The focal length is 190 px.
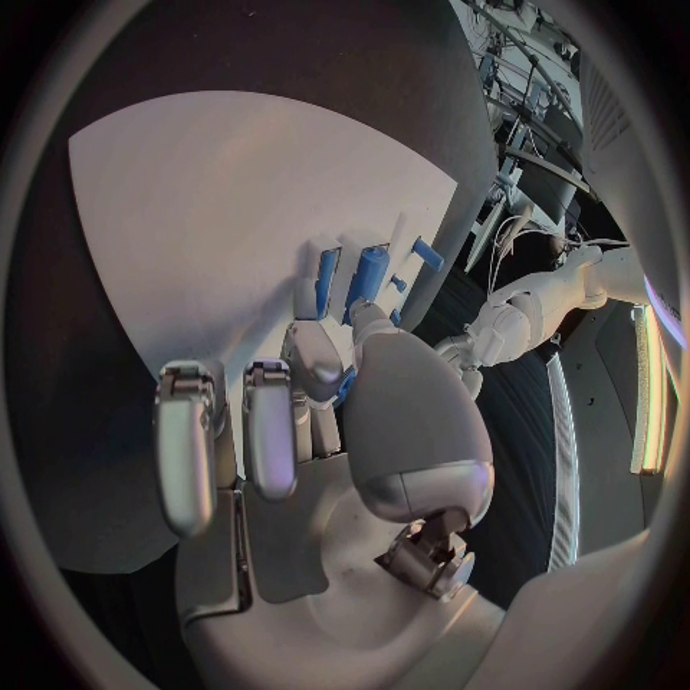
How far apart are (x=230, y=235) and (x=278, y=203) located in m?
0.028

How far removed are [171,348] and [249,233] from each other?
6.6 centimetres

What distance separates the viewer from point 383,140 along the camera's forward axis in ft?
0.346

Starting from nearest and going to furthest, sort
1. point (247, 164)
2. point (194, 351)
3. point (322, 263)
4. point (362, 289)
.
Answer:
point (247, 164), point (194, 351), point (322, 263), point (362, 289)

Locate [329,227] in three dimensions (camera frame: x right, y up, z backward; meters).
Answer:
(-0.007, 0.064, -0.123)

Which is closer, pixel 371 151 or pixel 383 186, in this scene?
pixel 371 151

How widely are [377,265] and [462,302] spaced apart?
1.923 m

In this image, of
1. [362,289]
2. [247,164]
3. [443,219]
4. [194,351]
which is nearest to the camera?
[247,164]

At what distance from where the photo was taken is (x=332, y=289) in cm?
14.9

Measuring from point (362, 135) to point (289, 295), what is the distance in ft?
0.330

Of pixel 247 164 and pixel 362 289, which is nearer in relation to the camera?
pixel 247 164

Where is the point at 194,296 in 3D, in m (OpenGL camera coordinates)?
(-0.073, 0.019, -0.080)

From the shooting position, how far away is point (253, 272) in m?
0.101

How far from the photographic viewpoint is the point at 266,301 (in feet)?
0.396

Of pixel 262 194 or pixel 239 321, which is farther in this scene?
pixel 239 321

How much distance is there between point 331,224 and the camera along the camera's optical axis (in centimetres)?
12.3

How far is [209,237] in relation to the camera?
0.071 meters

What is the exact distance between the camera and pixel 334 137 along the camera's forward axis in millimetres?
84

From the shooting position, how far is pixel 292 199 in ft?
0.301

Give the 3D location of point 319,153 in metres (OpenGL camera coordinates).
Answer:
(-0.011, 0.083, -0.085)

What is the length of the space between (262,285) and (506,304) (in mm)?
396

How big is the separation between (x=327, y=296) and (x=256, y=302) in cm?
5.4

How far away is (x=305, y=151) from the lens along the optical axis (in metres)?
0.080
